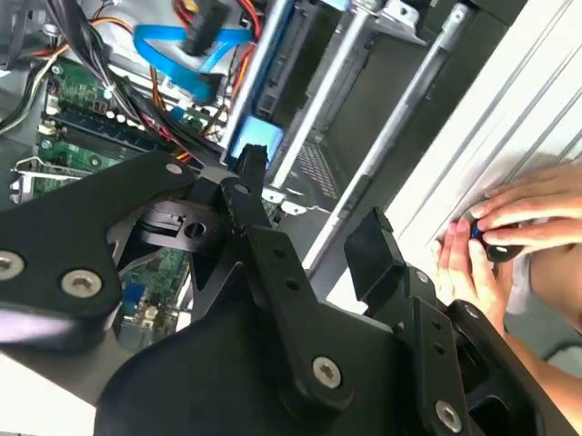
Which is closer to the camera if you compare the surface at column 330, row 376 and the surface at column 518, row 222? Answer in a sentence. The surface at column 330, row 376 is closer.
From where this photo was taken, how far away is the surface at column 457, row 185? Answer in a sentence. The surface at column 457, row 185 sits about 422 millimetres away.
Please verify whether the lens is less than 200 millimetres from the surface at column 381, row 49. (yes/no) No
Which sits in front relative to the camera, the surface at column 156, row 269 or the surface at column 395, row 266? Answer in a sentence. Pretty sure it's the surface at column 395, row 266.
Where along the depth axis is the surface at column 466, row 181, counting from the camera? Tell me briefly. Estimated at 420 millimetres.
